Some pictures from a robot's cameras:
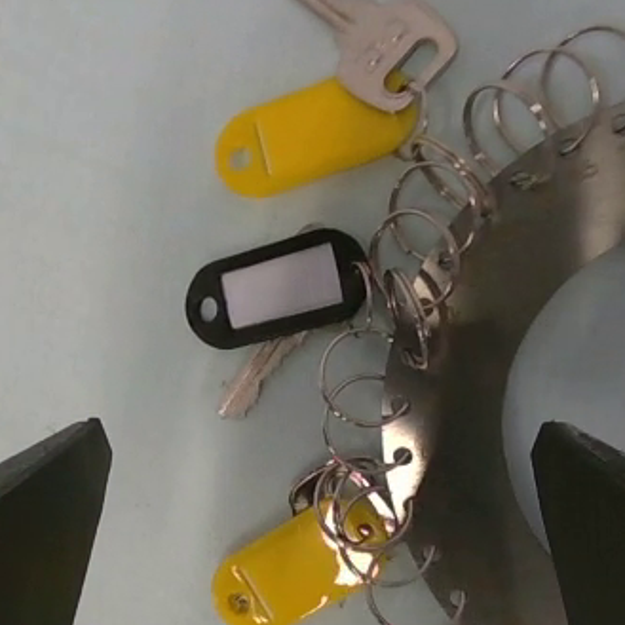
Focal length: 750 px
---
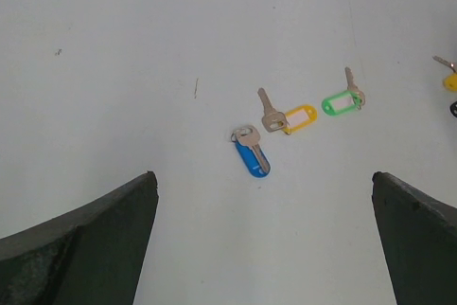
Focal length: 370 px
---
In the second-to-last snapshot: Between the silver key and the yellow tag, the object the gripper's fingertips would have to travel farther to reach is the silver key.
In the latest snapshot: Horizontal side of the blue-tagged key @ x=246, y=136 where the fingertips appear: right
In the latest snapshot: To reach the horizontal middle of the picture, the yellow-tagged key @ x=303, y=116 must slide left.
